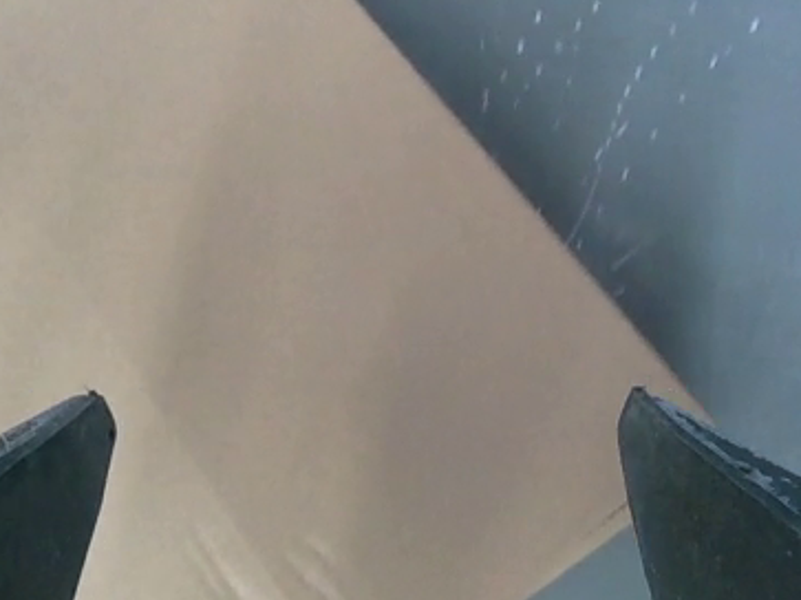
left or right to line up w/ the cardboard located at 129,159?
left
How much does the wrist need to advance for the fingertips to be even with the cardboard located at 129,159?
around 4.3 inches
